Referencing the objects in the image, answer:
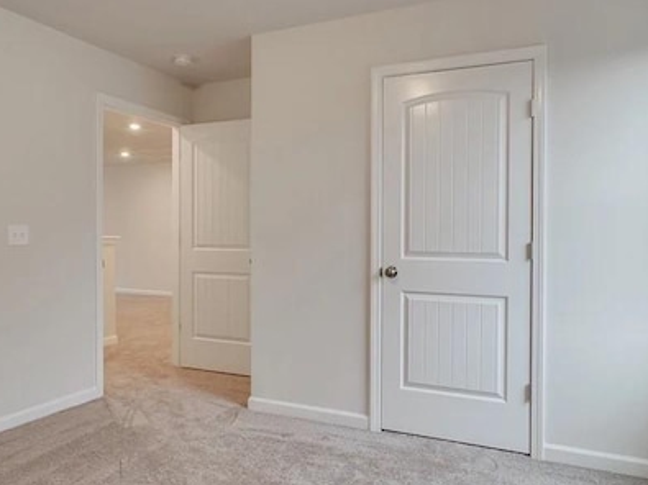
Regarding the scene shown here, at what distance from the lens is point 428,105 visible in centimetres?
279

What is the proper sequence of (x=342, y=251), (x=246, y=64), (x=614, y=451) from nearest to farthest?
(x=614, y=451), (x=342, y=251), (x=246, y=64)

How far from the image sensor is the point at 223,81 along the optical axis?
4.36 m

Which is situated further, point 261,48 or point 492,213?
point 261,48

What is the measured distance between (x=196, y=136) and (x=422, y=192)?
2230mm

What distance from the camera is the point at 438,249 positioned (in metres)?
2.79

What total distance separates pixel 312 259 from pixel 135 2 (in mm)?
1733

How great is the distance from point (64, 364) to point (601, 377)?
10.3 ft

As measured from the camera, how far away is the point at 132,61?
152 inches

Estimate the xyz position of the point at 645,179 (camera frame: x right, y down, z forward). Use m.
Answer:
(1.50, -0.29, 2.35)

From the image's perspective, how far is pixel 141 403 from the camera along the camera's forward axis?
346 centimetres

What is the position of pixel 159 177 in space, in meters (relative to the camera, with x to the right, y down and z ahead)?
(-2.95, -1.17, 9.47)

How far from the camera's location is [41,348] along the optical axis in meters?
3.25

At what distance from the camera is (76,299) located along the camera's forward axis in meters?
3.47

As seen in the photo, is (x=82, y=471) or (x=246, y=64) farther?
(x=246, y=64)

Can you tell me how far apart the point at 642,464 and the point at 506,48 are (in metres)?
2.13

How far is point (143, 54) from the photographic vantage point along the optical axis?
12.2 ft

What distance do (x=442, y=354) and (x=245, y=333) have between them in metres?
1.85

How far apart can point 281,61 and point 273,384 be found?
2.02 meters

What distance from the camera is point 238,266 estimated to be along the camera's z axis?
415 cm

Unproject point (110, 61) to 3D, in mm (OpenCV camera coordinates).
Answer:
(-1495, -1276, 3706)

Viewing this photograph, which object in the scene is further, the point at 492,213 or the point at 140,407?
the point at 140,407

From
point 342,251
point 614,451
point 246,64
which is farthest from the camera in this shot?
point 246,64
